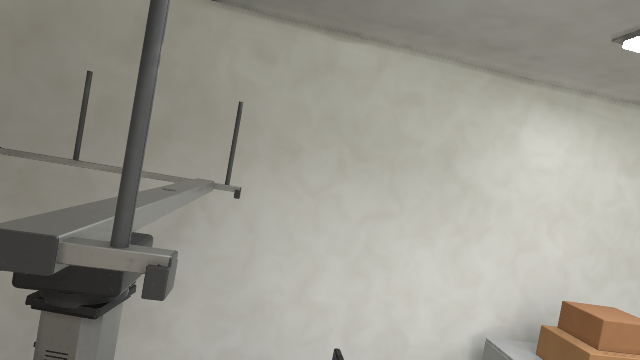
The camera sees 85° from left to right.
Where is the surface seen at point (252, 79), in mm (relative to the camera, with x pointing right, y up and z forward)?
(-643, 957, 3338)

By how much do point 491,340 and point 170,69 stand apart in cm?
410.7

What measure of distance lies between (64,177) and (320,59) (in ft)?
8.466

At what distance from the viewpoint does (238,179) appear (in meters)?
3.364

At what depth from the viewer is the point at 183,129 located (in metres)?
3.266

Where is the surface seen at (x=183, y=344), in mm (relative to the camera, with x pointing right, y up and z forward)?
(-1309, -1577, 3361)

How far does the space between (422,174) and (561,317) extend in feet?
6.182

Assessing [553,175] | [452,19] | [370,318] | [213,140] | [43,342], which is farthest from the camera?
[553,175]

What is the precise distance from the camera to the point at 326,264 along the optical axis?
11.602 feet

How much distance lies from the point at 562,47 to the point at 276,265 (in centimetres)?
319.4

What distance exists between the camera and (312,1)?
2923 mm

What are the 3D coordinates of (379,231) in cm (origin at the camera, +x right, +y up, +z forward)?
(61.2, -53.0, 360.4)

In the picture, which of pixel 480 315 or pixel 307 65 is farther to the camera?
pixel 480 315

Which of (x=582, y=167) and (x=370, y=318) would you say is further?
(x=582, y=167)

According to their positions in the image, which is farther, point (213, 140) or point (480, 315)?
point (480, 315)

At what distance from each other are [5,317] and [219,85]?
281.2 centimetres

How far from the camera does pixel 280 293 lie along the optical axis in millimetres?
3480

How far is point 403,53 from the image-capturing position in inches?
139.81

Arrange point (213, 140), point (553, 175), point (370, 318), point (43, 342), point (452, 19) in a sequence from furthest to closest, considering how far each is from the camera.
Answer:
1. point (553, 175)
2. point (370, 318)
3. point (213, 140)
4. point (452, 19)
5. point (43, 342)

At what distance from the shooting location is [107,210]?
88.4 cm

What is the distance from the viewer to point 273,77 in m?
3.367

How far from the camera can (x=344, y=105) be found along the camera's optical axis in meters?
3.485

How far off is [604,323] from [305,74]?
342.8 centimetres
